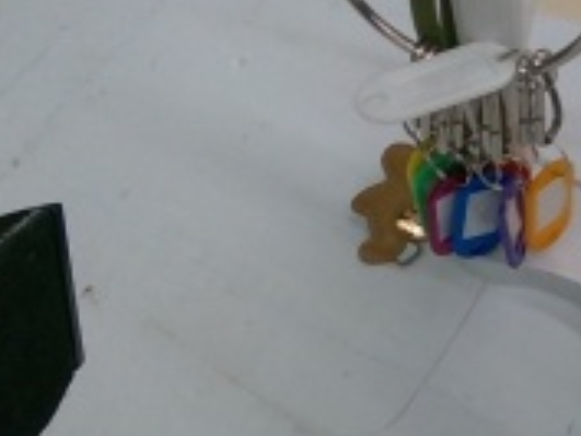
[request] What's farther from the viewpoint: pixel (448, 339) or pixel (457, 129)?
[reply] pixel (448, 339)
[request] What's farther from the viewpoint: pixel (257, 175) or pixel (434, 155)?
[reply] pixel (257, 175)
[request] What's farther from the viewpoint: pixel (388, 247) or pixel (471, 427)?
[reply] pixel (388, 247)
[request] how far away is pixel (385, 165) from the camera in this shot
[cm]
[reply] 32.5
[request] What distance separates pixel (448, 339) from pixel (457, 129)? [cm]
[reply] 9.5
[request] I'd like to know the distance between pixel (471, 427) and pixel (385, 165). [cm]
[reply] 12.1
